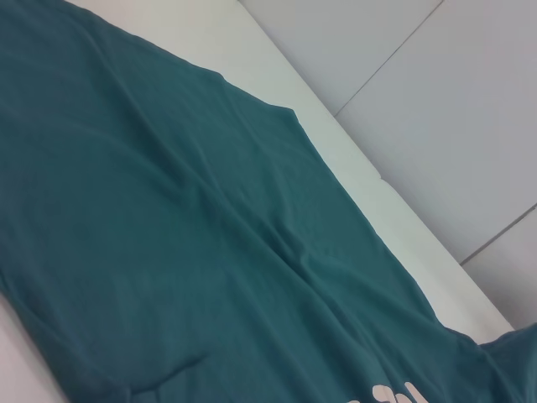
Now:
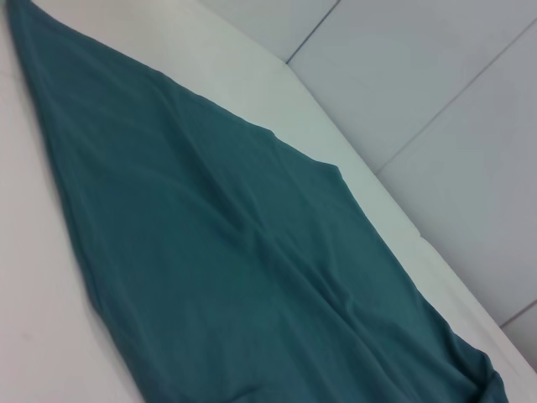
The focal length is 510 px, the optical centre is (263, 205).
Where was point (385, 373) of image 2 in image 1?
[342, 326]
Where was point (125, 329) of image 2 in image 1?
[38, 310]
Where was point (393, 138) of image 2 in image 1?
[352, 78]
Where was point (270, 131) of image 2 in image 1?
[218, 74]
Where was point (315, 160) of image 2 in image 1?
[269, 104]
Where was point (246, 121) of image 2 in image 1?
[191, 64]
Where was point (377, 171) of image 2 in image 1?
[337, 113]
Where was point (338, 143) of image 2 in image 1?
[295, 84]
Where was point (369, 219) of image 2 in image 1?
[328, 164]
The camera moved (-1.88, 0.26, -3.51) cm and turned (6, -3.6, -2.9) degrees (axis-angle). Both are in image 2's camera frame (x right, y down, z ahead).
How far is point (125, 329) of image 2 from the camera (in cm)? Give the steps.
Match in image 1: (38, 310)
Lens distortion: small
Without the rotation = (38, 310) rotated by (-6, 3.6, 2.9) degrees = (64, 353)
Parallax in x = 64 − 125 = -61 px
Pixels from centre = 64 − 263 = -199 px
Depth = (focal length × move right − pixels from centre × move ahead) ÷ parallax = (510 × (-1.88) − (-199) × (-3.51)) ÷ (-61) = (-958.8 − 698.49) ÷ (-61) = -1657.29 ÷ (-61) = 27.2 cm
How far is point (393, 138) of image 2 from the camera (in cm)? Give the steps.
Match in image 1: (352, 78)
Lens distortion: small
Without the rotation = (352, 78) rotated by (-6, 3.6, 2.9) degrees = (388, 138)
Parallax in x = 388 − 393 = -5 px, too small to triangulate
Estimated depth ≈ 107.9 cm
